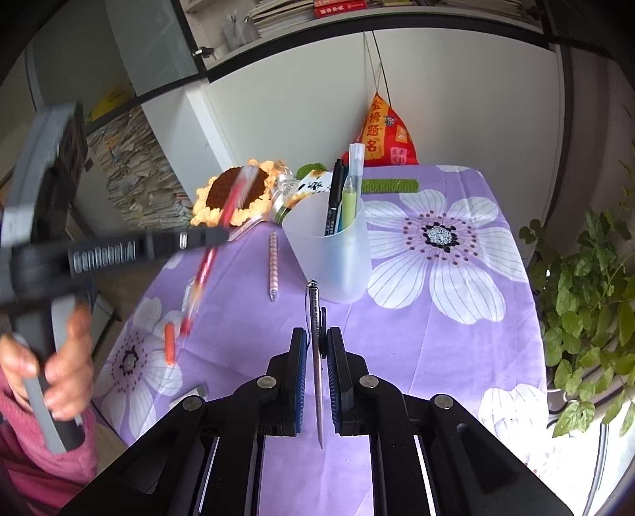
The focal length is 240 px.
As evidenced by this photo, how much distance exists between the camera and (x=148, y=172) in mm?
912

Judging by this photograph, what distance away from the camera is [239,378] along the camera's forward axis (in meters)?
0.224

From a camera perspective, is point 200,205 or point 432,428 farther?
point 200,205

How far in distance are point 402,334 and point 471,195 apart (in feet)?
0.876

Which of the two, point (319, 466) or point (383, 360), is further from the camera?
point (383, 360)

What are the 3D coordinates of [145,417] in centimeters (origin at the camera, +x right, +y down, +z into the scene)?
(-20.9, 17.9, 20.7)

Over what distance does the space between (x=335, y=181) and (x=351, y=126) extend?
47.5 centimetres

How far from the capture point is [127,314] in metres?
1.233

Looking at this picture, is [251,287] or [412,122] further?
[412,122]

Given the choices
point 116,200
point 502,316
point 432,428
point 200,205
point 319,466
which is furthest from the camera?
point 116,200

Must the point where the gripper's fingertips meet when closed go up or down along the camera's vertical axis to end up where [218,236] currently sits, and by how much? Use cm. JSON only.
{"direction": "up", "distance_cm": 6.0}

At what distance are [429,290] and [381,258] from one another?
0.072 meters

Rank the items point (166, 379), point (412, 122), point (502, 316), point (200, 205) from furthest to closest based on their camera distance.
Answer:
point (412, 122) > point (200, 205) > point (166, 379) > point (502, 316)

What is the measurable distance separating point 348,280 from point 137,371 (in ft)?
1.038

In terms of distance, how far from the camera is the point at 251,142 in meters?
0.682

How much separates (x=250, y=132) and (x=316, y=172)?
402mm

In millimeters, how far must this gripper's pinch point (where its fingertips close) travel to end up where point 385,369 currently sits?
101

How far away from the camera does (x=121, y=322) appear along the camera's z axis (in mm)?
1183

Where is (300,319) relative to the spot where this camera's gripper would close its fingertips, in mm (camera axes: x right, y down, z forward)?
(-17, 15, 128)

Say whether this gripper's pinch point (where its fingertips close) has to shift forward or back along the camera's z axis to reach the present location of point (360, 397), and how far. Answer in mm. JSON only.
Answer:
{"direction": "back", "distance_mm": 54}

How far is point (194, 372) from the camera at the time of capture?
24.0 centimetres

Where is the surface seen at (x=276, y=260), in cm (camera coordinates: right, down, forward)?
(-5.3, -1.4, 32.9)

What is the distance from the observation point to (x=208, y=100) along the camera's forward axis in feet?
1.908

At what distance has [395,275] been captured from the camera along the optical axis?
0.263 meters

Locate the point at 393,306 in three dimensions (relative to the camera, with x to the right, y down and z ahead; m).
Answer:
(0.078, 0.036, 0.237)

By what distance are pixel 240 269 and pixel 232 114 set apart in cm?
57.0

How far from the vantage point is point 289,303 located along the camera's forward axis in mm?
277
